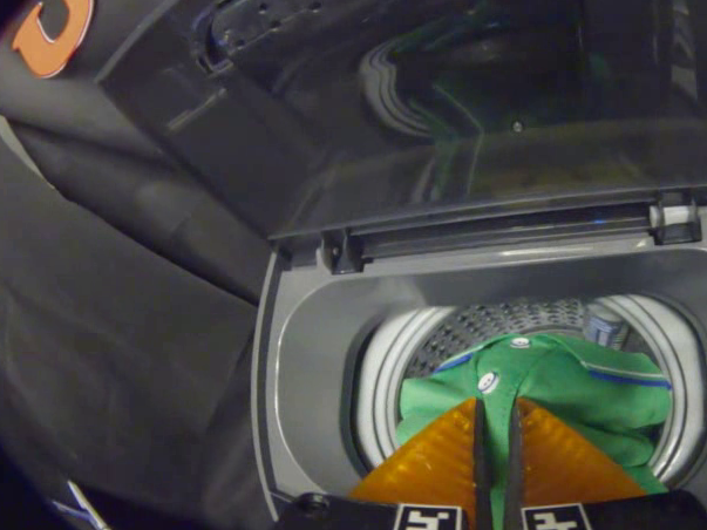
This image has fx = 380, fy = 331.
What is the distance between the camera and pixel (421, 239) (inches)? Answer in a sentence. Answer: Seen from the camera, pixel (421, 239) lies at a depth of 8.7 inches.
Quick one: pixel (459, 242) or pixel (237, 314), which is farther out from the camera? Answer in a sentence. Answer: Of pixel (237, 314) and pixel (459, 242), the more remote from the camera is pixel (237, 314).
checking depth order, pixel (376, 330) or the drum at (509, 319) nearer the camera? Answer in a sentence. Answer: Comparing pixel (376, 330) with the drum at (509, 319), the nearer to the camera is the drum at (509, 319).
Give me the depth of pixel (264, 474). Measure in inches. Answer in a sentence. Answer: The distance from the camera to pixel (264, 474) comes out to 9.4 inches.
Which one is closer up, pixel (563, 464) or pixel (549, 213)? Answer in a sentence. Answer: Between pixel (563, 464) and pixel (549, 213), the lens is nearest to pixel (563, 464).
